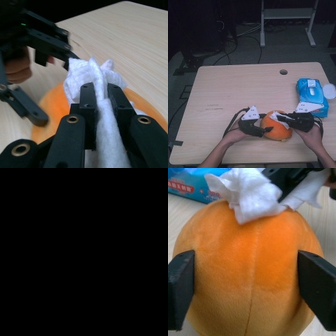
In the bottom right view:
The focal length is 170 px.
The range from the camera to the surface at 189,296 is 79 millimetres.
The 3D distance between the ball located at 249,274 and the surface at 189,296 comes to 31 millimetres.
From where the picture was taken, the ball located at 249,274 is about 82 millimetres away.
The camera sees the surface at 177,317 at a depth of 65 millimetres.
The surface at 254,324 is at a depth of 83 millimetres.
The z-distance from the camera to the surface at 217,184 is 104 millimetres.
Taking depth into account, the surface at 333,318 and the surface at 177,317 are 64 millimetres apart.
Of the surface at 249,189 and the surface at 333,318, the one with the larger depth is the surface at 249,189.
